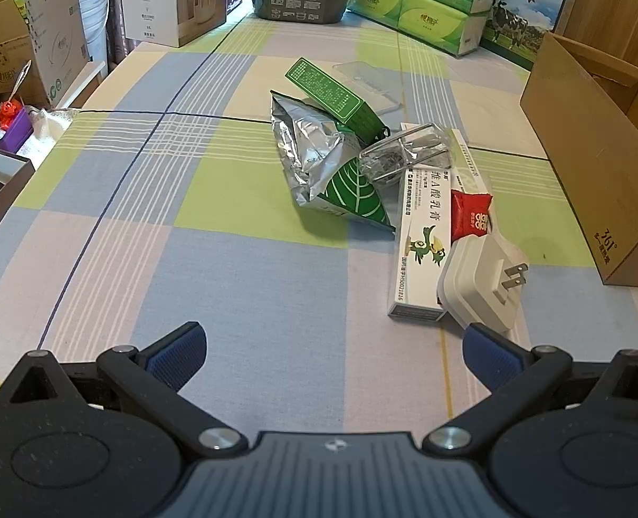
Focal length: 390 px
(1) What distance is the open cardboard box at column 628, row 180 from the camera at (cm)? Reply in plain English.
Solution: Roughly 27.2 cm.
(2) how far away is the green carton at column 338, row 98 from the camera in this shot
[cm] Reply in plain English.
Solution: The depth is 36.6 cm.
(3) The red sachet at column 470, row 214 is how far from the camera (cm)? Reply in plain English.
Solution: 31.0 cm from the camera.
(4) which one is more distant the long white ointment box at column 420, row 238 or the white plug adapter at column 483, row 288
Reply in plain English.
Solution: That's the long white ointment box.
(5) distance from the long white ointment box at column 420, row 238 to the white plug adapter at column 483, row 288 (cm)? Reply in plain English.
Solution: Around 6.1 cm, point to point.
